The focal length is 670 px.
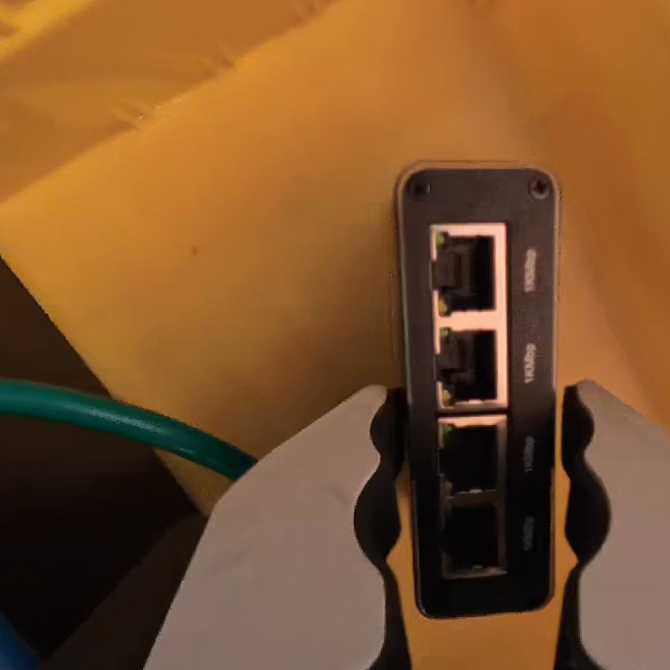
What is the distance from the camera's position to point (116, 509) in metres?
0.173

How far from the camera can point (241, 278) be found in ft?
0.603

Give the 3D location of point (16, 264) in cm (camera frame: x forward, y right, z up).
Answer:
(19.0, -7.4, 1.5)

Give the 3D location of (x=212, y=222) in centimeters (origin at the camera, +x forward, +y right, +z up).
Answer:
(18.3, -2.7, 2.6)

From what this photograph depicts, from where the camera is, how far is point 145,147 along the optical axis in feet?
0.599

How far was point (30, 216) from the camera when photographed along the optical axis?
0.189 metres

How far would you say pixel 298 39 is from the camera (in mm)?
174

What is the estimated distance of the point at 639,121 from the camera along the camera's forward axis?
0.118 metres

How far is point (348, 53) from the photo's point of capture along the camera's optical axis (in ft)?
0.567

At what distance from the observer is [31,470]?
6.11 inches

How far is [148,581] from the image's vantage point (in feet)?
0.287
